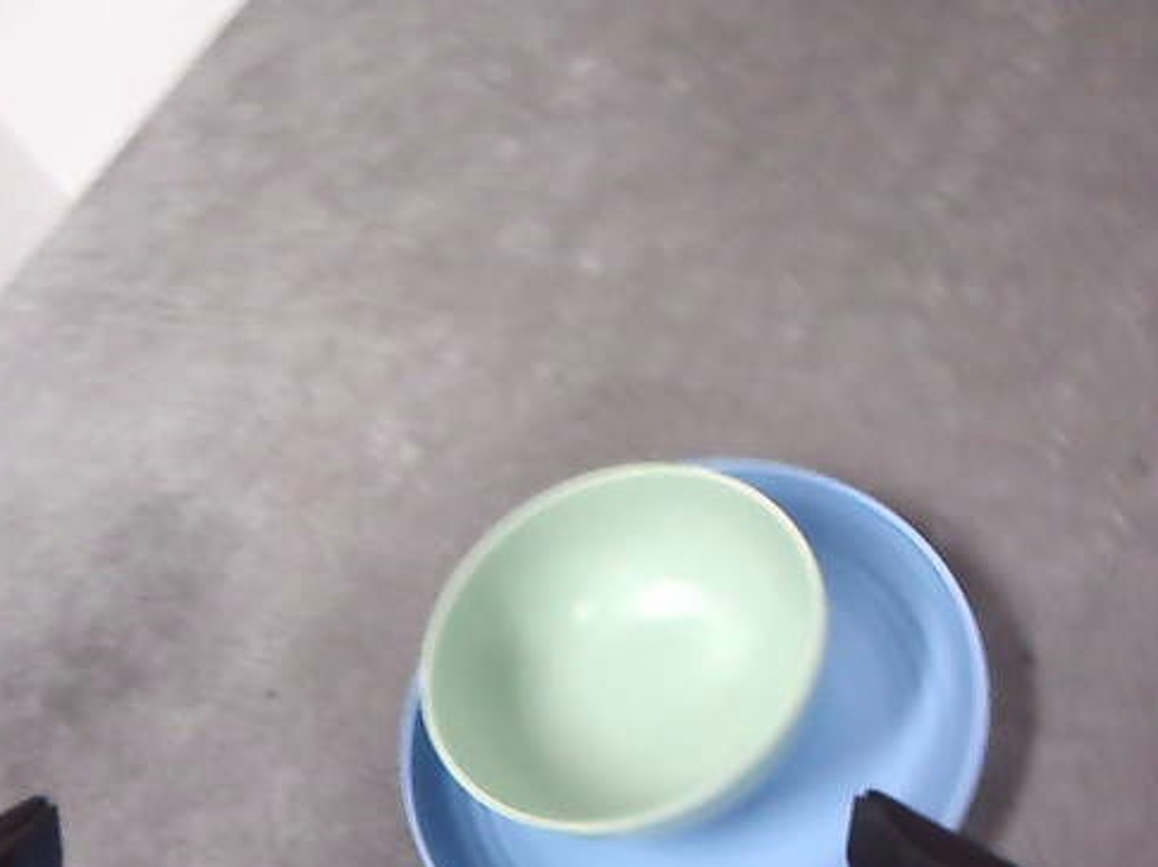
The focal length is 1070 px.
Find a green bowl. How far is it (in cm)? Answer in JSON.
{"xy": [621, 658], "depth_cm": 40.6}
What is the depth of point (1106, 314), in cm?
39.7
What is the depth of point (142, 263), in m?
0.752
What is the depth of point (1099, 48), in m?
0.468
